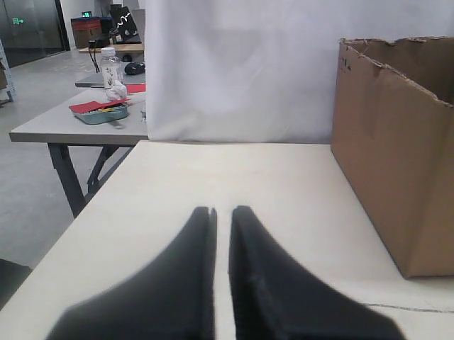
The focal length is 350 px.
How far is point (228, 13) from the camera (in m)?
0.64
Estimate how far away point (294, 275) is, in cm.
7.4
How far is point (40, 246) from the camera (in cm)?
170.3
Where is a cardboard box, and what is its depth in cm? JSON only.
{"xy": [393, 145], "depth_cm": 40.3}
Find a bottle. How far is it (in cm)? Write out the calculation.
Location: (111, 64)
Opposite edges: (108, 47), (114, 82)
Size in pixels = √((114 − 108)² + (82 − 47)²) = 36 px
Physical size ≈ 12.4 cm
Depth = focal length × physical size ÷ size in pixels = 350 × 12.4 ÷ 36 = 120.6 cm
